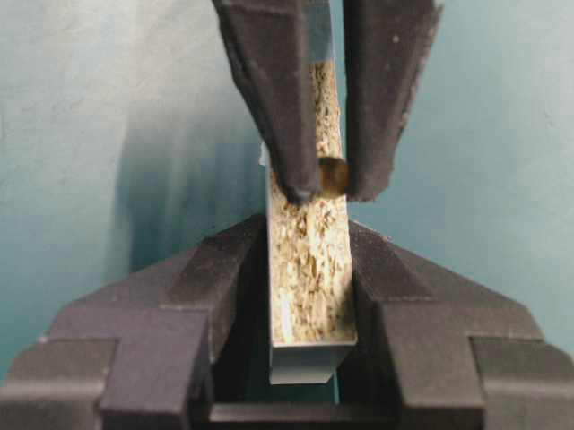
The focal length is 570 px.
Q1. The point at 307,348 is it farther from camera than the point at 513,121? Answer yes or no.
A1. no

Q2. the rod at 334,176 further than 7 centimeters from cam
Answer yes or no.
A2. yes

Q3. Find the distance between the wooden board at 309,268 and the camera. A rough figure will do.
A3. 11 centimeters

